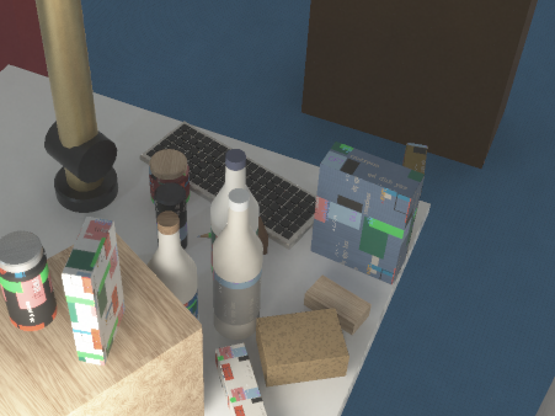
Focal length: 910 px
[request] Quick one: the bottle located at 236,272 nearer the lens than the jar located at 169,170? True or false?
[reply] true
[request] Estimate the camera's range to the box located at 302,347. Give it in m. No need to be exact. Digits only.
[reply] 1.4
[request] What's the depth to pixel 506,6? Give it in m. No need to be exact. Digits only.
[reply] 2.7
[request] Say the depth of pixel 227,179. Give it in m. No need to be exact. Digits only.
[reply] 1.4
